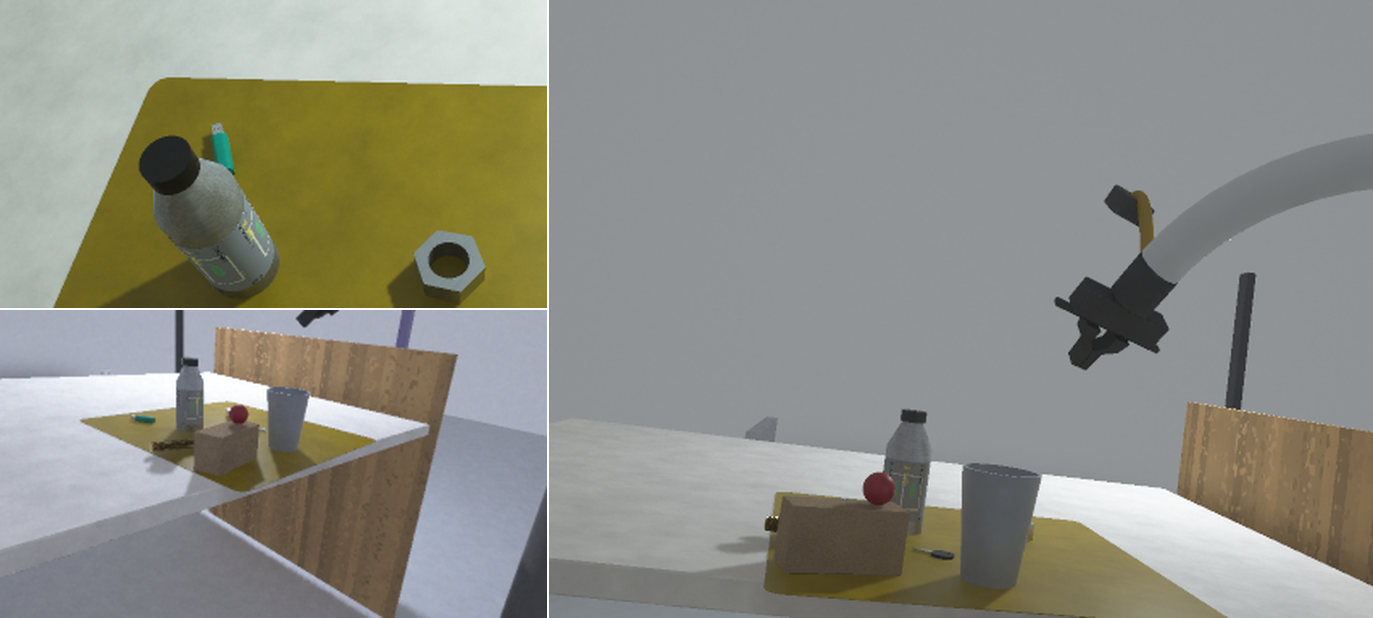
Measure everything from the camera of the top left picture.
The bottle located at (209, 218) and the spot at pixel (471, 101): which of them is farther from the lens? The spot at pixel (471, 101) lies farther out.
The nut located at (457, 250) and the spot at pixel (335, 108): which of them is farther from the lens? The spot at pixel (335, 108) lies farther out.
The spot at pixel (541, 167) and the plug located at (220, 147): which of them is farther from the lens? The plug located at (220, 147) lies farther out.
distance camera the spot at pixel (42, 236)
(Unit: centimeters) The camera is 49.2 cm from the spot at pixel (42, 236).
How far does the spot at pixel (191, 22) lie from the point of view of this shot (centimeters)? Estimated at 59.5 cm.
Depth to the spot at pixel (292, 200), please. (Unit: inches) 17.5 in.
